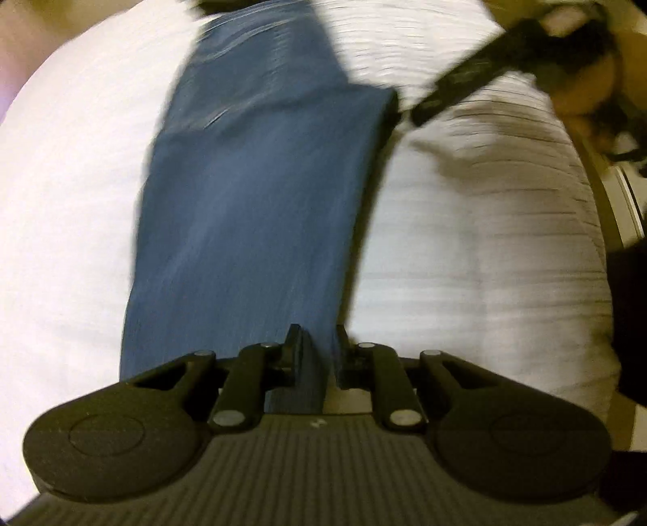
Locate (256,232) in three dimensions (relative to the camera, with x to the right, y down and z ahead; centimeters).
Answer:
(-4.1, -2.0, 18.9)

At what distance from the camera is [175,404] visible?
0.207 feet

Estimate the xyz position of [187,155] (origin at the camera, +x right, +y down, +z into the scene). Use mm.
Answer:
(-110, -89, 221)

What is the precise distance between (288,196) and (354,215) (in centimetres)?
4.4

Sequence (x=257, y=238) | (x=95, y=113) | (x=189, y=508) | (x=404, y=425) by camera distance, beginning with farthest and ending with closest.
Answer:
1. (x=95, y=113)
2. (x=257, y=238)
3. (x=404, y=425)
4. (x=189, y=508)

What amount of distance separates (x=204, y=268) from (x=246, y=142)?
0.10 metres

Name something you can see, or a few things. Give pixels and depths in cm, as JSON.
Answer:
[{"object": "jeans", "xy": [251, 194], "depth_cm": 19.6}]

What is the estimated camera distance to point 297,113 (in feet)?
0.68

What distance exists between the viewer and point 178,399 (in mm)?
65

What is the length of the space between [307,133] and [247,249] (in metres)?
0.09

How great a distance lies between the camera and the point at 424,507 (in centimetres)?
3.7

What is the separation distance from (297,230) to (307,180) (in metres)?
0.04

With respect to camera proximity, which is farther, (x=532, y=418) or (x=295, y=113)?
(x=295, y=113)

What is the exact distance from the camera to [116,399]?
60 millimetres

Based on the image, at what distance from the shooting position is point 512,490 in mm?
33

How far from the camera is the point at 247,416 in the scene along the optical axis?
0.06 m

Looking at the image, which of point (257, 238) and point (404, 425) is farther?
point (257, 238)

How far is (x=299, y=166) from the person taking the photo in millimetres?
199
